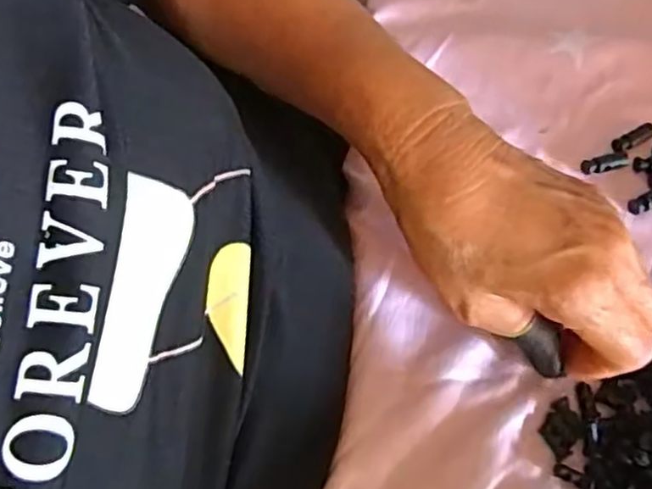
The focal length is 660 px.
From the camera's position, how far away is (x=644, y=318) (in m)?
0.277

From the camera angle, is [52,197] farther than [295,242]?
No

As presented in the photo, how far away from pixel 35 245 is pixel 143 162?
50 millimetres

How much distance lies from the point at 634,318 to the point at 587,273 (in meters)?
0.034

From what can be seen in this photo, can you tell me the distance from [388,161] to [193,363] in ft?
0.370

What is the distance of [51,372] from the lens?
0.626ft

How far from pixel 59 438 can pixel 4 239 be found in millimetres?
60

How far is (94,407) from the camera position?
0.206 m

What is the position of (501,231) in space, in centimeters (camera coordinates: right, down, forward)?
(6.7, -0.5, 26.0)

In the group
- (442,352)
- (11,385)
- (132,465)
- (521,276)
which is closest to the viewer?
(11,385)

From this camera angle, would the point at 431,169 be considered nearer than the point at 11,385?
No

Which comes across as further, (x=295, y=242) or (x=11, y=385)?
(x=295, y=242)

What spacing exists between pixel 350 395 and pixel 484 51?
8.94 inches

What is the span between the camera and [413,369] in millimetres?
314

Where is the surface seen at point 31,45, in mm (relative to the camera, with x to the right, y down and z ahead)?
(-90, -61, 198)

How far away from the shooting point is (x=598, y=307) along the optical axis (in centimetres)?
25.8

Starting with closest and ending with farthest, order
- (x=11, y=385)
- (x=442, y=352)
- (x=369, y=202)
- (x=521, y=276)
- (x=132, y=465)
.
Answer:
(x=11, y=385) → (x=132, y=465) → (x=521, y=276) → (x=442, y=352) → (x=369, y=202)

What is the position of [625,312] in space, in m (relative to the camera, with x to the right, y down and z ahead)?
(0.117, 0.027, 0.266)

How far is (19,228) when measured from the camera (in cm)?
19.1

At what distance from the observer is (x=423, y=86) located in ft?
0.912

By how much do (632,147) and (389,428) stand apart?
0.209m

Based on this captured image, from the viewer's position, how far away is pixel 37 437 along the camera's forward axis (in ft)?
0.616

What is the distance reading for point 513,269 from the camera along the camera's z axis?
262 millimetres
